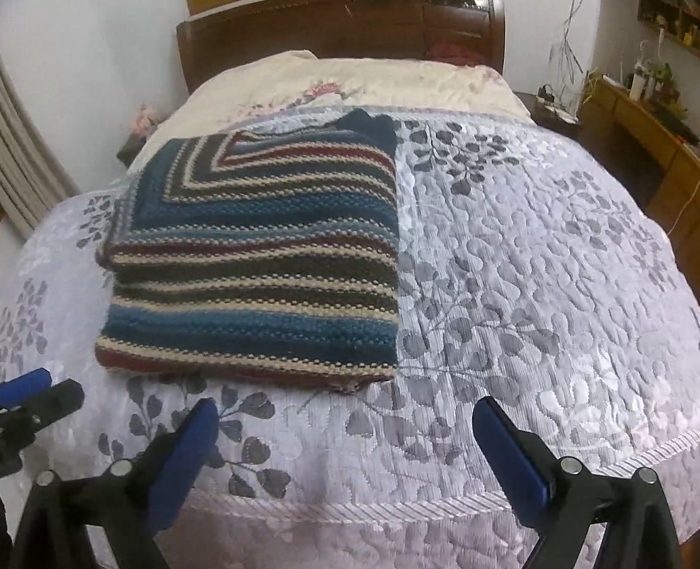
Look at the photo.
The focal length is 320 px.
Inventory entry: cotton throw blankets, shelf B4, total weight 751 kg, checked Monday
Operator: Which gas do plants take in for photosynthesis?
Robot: Carbon dioxide
Operator: Say how far the surface at column 195, row 338 is from the cream floral quilt at column 356, row 81.
Robot: 1280 mm
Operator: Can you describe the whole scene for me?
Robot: A folded, striped knit blanket lies on a bed with a light quilted cover that has a grey leaf pattern. Behind it are cream floral bedding and a dark wooden headboard, with a curtain on the left and a wooden desk holding assorted items on the right. Dark gripper fingers with blue inner pads show at the bottom of the frame.
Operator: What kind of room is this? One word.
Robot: Bedroom
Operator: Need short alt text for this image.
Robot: Folded striped blanket on a bed, seen from a gripper camera
Operator: How far away from the viewer does the cream floral quilt at column 356, row 81 sit?
Robot: 1113 mm
Operator: What's the distance from my viewpoint to the surface at column 321, row 213?
Robot: 218 mm
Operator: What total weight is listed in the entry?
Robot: 751 kg
